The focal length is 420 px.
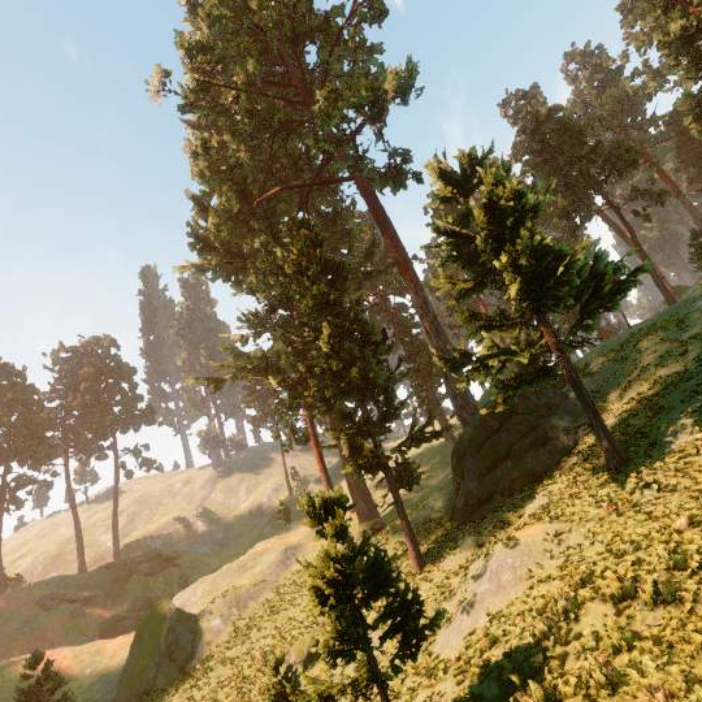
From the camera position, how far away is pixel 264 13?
3244cm

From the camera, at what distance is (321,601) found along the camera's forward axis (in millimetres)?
9109

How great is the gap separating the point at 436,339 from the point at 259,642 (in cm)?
2255

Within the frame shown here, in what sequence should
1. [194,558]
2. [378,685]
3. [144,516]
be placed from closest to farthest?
[378,685], [194,558], [144,516]

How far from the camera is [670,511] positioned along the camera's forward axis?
38.7 feet

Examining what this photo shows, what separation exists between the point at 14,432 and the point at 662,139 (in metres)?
98.6

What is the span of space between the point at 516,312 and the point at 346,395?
40.2 ft

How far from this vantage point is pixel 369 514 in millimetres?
36705

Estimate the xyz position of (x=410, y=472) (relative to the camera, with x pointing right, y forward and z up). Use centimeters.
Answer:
(388, 2703, -792)

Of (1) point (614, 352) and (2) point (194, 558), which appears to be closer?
(1) point (614, 352)

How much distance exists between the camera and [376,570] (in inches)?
401

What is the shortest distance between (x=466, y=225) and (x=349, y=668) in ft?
71.2

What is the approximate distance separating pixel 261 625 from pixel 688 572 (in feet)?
85.2

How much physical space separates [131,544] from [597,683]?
7424cm

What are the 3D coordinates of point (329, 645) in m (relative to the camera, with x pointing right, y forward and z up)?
(-0.42, 8.22, -5.84)

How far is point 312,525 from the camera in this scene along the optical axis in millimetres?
10674

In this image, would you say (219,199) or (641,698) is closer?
(641,698)

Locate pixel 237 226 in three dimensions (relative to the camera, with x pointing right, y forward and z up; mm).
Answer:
(-11460, 42298, 12557)

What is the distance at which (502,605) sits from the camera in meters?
13.4

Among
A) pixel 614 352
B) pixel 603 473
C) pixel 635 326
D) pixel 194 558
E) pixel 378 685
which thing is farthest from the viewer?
pixel 194 558

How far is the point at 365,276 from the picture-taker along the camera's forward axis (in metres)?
41.7

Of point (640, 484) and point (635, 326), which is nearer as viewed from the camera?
point (640, 484)

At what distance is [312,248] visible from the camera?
29020 mm
